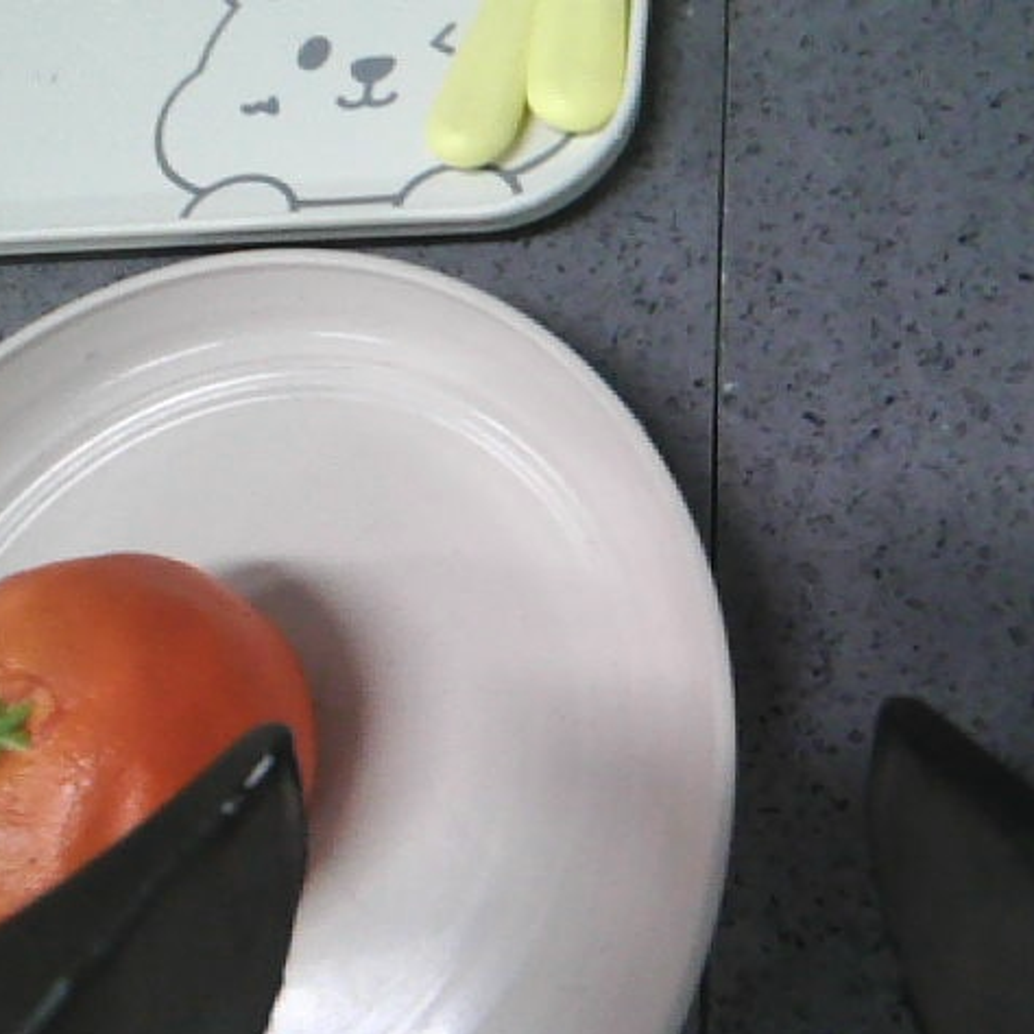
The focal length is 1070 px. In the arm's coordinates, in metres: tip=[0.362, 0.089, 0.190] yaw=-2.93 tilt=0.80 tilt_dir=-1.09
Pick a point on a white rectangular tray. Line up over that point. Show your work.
White rectangular tray: pixel (55, 125)
Going straight down, the gripper lands at: (689, 836)
Offset right in the image: about -0.160 m
Offset up in the image: about 0.187 m
Image right, in the arm's axes = (cos(yaw), sin(yaw)) = (cos(-2.93), sin(-2.93)) = (-0.978, -0.210)
Image up, in the arm's axes = (-sin(yaw), cos(yaw)) = (0.210, -0.978)
Move = offset right * image right + offset up * image up = -0.160 * (-0.978, -0.210) + 0.187 * (0.210, -0.978) = (0.196, -0.149) m
Goal = tip + move = (0.362, 0.089) + (0.196, -0.149) = (0.558, -0.060) m
Length of the move = sqrt(0.196^2 + (-0.149)^2) = 0.246 m
Already lined up (within 0.02 m)? 0.246 >= 0.02, so no
